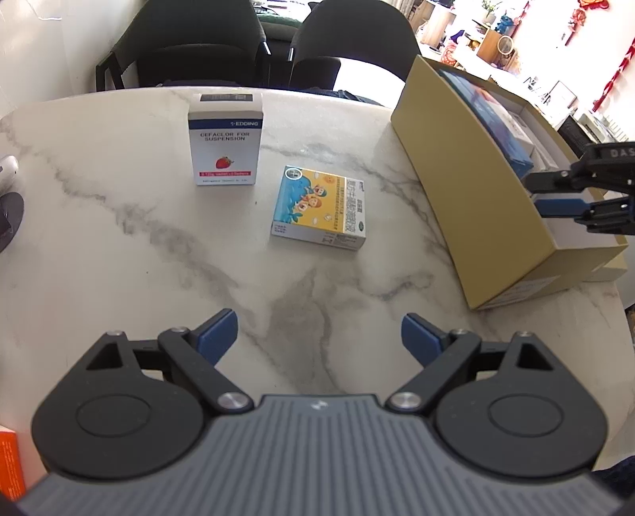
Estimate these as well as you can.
**From this vantage point, how far off is the colourful cartoon box at (322, 208)? Roughly is fine.**
About 247mm.

**From the camera's point of view, which is nearer: the marble table at (118, 258) or the tan box at (467, 190)?**
The marble table.

**is the surface at (531, 58) behind the upright white strawberry box at (225, 145) depth-wise
Yes or no?**
Yes.

**What distance is the surface at (333, 246) from the camera at? Roughly is fine.**
About 256mm.

**Looking at this photo, what's the depth of the surface at (343, 141)? Roughly is fine.**
About 341mm.

